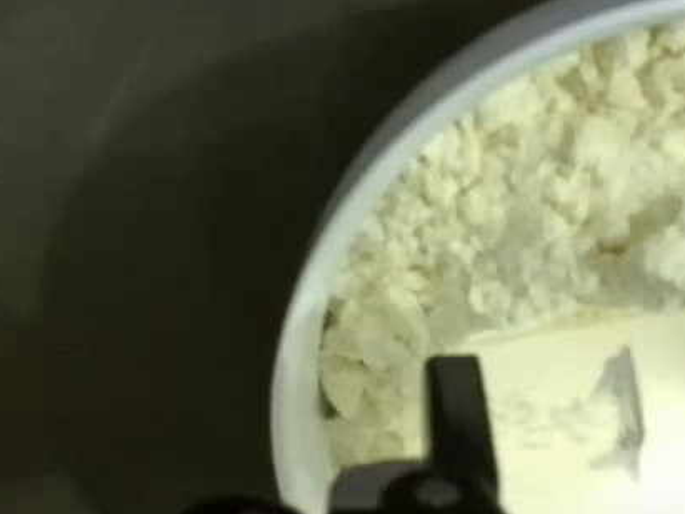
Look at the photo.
Camera-to-spoon at (x=574, y=434) range? Use centimetres.
approx. 21.1 centimeters
What's the z-distance of the spot at (x=657, y=69) from the camera? Use centimetres.
approx. 20.6 centimeters
Camera-wise, the spot at (x=174, y=191) or the spot at (x=457, y=104), which is closer?
the spot at (x=457, y=104)
How far are the spoon at (x=574, y=434) and the spot at (x=457, y=104) from each other? Use centimetres.
approx. 6.1 centimeters
how far is the spot at (x=12, y=393) from the spot at (x=37, y=319) in real life
Use centimetres.
approx. 2.2 centimeters
